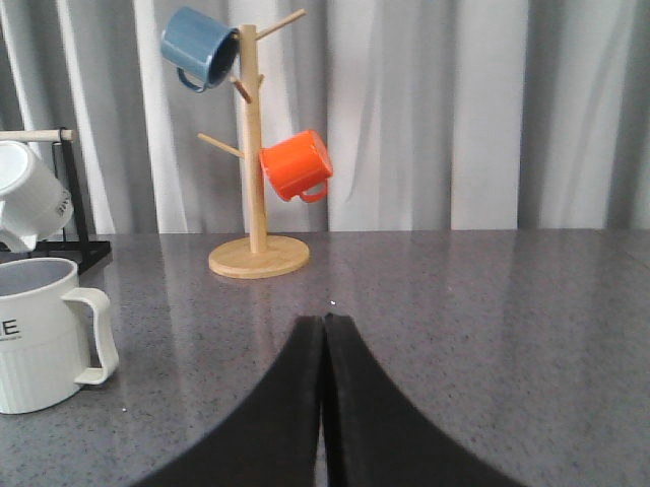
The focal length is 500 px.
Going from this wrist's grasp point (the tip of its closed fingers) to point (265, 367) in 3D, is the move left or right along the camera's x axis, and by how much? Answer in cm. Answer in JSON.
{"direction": "left", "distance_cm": 5.0}

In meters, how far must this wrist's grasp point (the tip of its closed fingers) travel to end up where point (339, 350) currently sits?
0.03

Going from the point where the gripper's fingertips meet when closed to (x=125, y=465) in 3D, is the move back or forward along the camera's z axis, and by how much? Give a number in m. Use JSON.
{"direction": "forward", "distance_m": 0.206}

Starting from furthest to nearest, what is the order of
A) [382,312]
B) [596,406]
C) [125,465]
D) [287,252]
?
1. [287,252]
2. [382,312]
3. [596,406]
4. [125,465]

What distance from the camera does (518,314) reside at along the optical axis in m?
0.50

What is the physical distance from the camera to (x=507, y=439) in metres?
0.33

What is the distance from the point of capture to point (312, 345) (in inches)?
3.80

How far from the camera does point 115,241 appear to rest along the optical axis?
2.476 ft

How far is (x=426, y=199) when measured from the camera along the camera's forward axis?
757 mm

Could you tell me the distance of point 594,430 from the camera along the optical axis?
0.34 m

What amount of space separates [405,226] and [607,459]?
47.7 cm

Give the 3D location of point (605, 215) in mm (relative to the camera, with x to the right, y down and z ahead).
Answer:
(417, -24, 739)

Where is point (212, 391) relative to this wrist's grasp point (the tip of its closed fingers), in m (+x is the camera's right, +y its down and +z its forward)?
(-0.088, 0.093, 0.278)

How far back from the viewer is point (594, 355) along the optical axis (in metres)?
0.42

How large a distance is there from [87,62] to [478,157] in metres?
0.57

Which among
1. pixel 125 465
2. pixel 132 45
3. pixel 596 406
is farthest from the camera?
pixel 132 45

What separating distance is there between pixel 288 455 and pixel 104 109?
787mm

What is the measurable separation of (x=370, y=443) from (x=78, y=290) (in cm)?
37.0

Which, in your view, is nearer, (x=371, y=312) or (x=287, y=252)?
(x=371, y=312)

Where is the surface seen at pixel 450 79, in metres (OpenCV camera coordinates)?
(0.179, -0.212, 0.699)

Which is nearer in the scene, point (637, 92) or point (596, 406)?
point (596, 406)

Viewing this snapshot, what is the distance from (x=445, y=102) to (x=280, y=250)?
314 millimetres

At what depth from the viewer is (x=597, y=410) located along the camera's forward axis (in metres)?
0.36

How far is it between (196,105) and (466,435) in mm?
591

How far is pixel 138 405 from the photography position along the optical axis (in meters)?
0.38

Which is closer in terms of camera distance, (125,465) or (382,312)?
(125,465)

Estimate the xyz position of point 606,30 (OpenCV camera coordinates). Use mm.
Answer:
(362, -255, 639)
